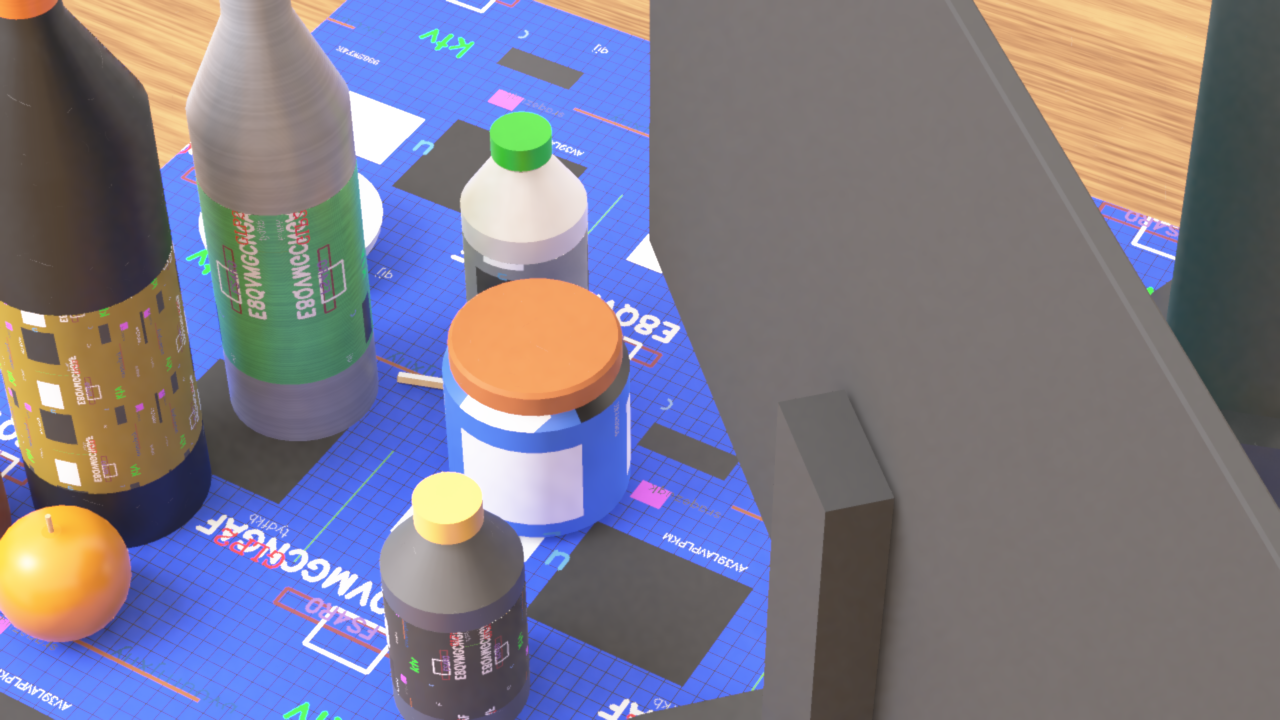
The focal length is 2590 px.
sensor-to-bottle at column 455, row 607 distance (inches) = 44
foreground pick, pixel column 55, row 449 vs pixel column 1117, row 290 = pixel column 1117, row 290
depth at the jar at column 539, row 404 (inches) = 47
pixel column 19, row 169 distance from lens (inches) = 43
